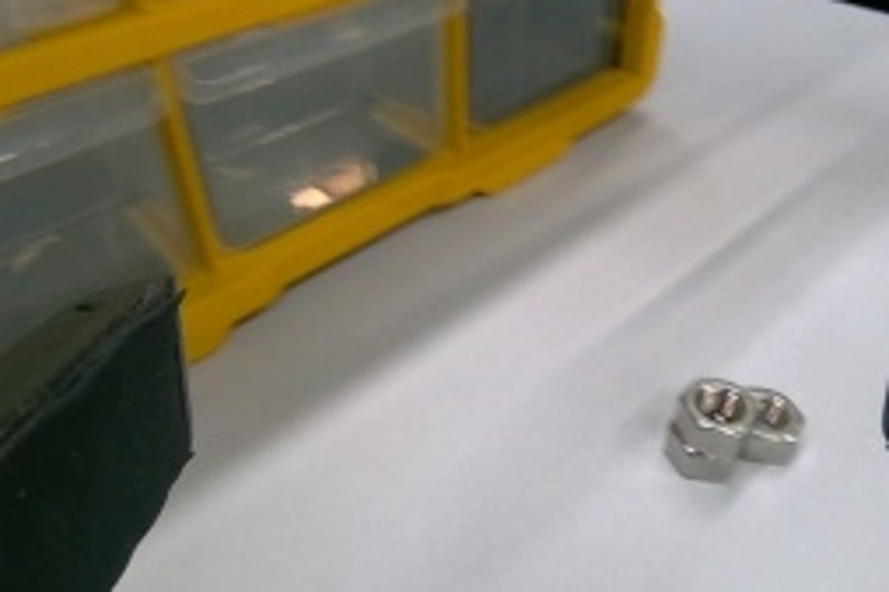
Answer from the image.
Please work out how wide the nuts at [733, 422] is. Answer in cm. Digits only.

3.8

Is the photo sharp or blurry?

Somewhat blurry

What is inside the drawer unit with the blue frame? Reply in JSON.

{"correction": "The drawer unit's frame is yellow, not blue", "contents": "a small shiny copper-coloured item in one clear drawer"}

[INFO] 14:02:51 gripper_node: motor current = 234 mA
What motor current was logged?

234 mA

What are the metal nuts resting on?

The metal nuts are on a white surface.

